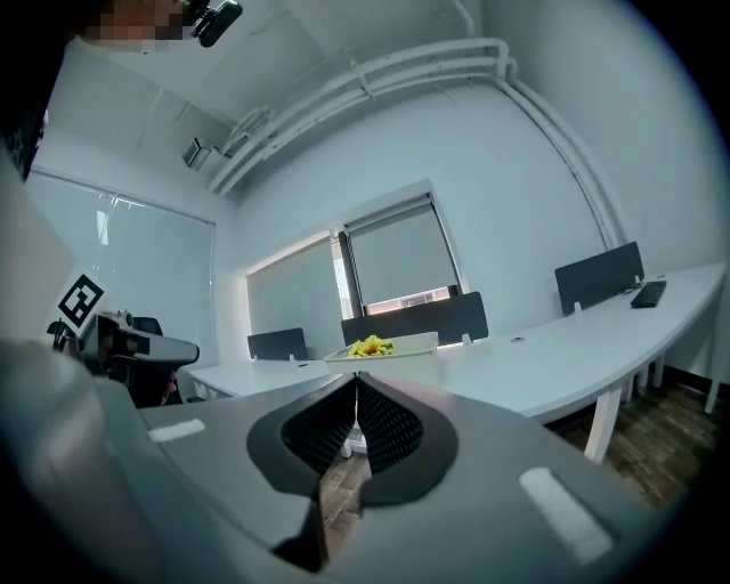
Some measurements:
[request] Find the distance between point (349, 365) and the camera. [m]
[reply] 0.49 m.
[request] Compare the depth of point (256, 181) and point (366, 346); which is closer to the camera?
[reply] Point (366, 346).
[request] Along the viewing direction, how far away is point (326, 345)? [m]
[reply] 1.31 m.
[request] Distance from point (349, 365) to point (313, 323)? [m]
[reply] 0.97 m.
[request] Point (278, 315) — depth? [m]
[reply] 1.56 m.
